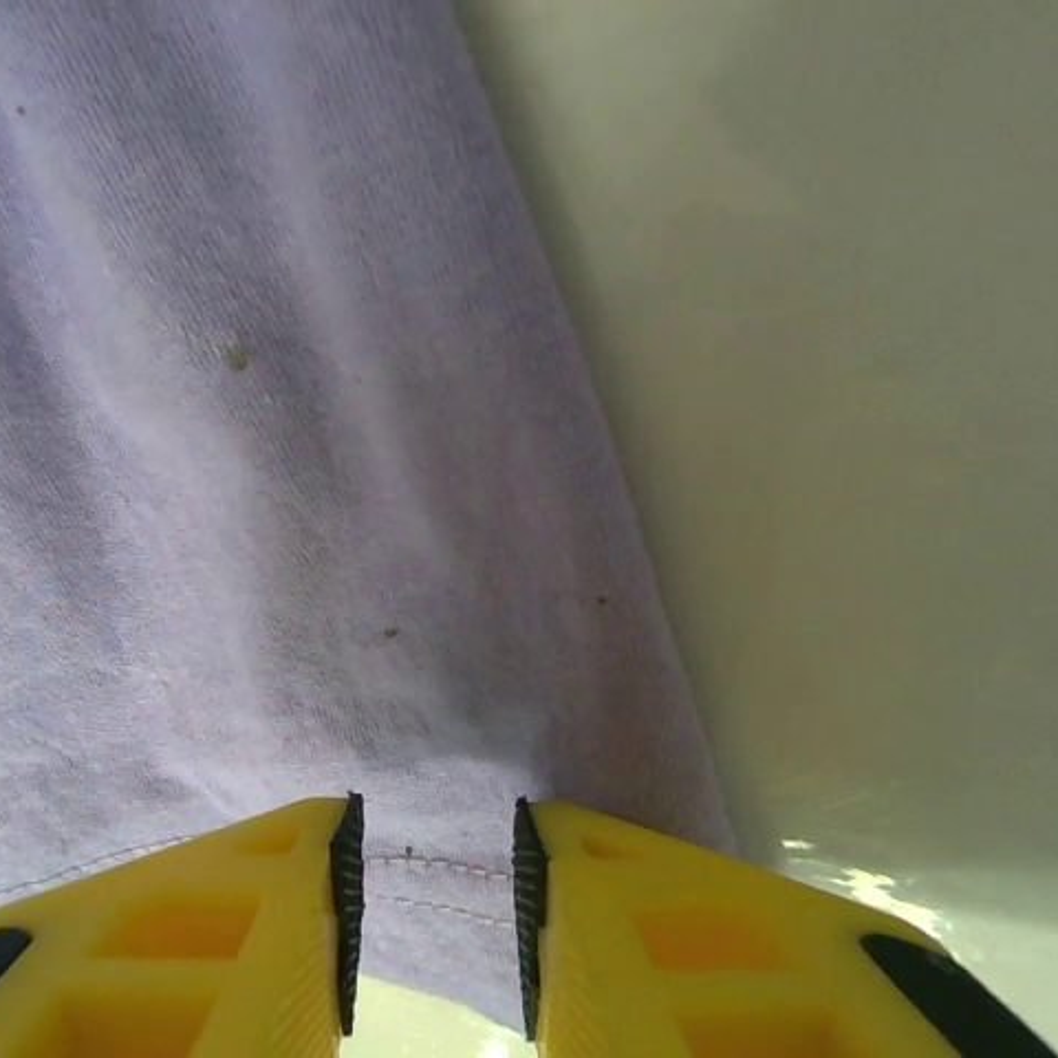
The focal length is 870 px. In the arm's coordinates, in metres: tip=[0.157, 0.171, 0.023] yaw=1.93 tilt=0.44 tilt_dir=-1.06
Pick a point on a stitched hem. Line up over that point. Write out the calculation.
Stitched hem: pixel (428, 862)
Spot straight below the gripper: (476, 775)
Offset right in the picture ≈ -0.007 m
Offset up in the picture ≈ -0.021 m
Picture right, in the arm's axes = (cos(yaw), sin(yaw)) = (cos(1.93), sin(1.93)) = (-0.352, 0.936)
Picture up, in the arm's axes = (-sin(yaw), cos(yaw)) = (-0.936, -0.352)
Move = offset right × picture right + offset up × picture up = -0.007 × (-0.352, 0.936) + (-0.021) × (-0.936, -0.352) = (0.022, 0.001) m
Target = tip + move = (0.157, 0.171) + (0.022, 0.001) = (0.179, 0.172) m
Distance to move = √(0.022² + 0.001²) = 0.022 m
Lined up to begin with (within 0.02 m)? 0.022 ≥ 0.02, so no
